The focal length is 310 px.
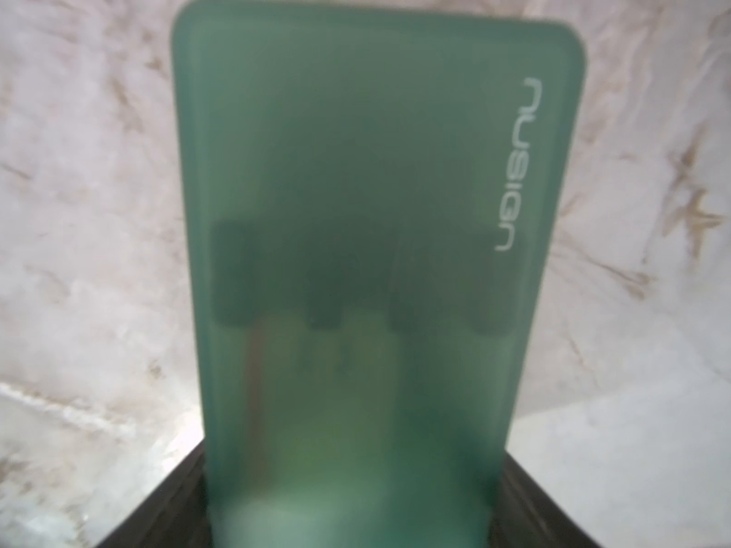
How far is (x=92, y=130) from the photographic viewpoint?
7.9 cm

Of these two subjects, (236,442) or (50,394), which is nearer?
(236,442)

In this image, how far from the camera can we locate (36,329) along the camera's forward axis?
0.09 metres

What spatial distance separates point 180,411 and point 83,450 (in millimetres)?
40

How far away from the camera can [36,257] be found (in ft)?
0.28

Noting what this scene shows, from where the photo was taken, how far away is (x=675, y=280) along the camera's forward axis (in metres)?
0.10

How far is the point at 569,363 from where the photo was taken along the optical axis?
0.330 feet

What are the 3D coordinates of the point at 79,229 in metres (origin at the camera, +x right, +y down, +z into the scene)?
(-0.083, -0.012, 0.085)

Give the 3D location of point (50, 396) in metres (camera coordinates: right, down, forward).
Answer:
(-0.106, 0.038, 0.097)

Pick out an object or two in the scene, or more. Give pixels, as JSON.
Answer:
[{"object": "dark green pencil case", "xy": [368, 238]}]

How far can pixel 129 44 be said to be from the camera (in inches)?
2.93

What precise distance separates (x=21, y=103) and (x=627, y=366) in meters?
0.19

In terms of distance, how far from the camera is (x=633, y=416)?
10.6 centimetres

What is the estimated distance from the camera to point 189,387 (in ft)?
0.32

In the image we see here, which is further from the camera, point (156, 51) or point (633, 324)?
point (633, 324)

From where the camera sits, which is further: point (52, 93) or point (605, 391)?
point (605, 391)
